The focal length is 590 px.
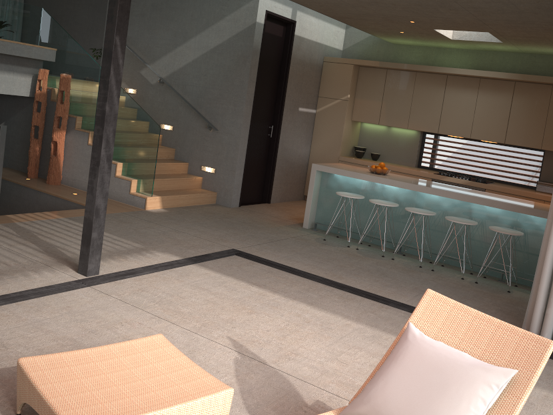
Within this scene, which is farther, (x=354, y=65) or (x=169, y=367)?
(x=354, y=65)

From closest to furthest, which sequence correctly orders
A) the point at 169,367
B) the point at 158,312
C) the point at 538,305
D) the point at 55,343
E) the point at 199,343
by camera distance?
the point at 169,367, the point at 55,343, the point at 199,343, the point at 158,312, the point at 538,305

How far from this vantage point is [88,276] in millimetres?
4991

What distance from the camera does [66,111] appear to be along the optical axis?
336 inches

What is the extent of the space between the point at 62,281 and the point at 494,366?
3.47 metres

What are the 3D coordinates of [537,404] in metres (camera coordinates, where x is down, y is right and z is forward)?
(1.26, 1.67, 3.83)

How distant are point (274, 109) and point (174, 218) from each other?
283 centimetres

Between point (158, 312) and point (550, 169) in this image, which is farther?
point (550, 169)

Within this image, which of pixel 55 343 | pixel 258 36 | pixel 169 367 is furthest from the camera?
pixel 258 36

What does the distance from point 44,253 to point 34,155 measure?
3956 millimetres

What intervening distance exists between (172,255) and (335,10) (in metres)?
3.88

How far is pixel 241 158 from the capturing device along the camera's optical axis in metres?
8.82

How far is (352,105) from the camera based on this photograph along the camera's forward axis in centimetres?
1007

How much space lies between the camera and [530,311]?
4.99 m

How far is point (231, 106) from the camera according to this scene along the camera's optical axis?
28.7 ft

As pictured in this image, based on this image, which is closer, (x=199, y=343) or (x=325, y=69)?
(x=199, y=343)

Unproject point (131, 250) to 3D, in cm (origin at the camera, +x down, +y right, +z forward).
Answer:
(42, -143, 592)

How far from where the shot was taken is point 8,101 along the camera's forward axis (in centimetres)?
951

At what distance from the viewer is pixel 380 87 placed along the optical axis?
980 cm

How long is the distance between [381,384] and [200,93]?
7.07m

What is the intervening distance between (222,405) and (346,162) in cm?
749

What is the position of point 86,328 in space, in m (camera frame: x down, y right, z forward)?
(0.80, -1.26, 4.04)

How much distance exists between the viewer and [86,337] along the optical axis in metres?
3.90
